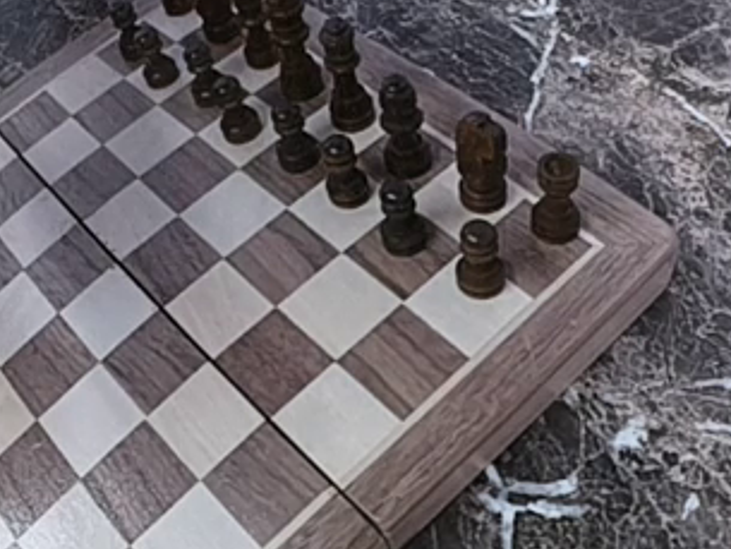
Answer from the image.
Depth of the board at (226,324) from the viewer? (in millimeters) 273
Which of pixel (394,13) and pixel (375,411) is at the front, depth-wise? pixel (375,411)
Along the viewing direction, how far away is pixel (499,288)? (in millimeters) 263
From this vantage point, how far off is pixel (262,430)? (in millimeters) 249
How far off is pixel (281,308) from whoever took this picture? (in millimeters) 274
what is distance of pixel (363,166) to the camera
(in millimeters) 306
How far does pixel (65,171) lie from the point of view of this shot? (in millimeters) 331
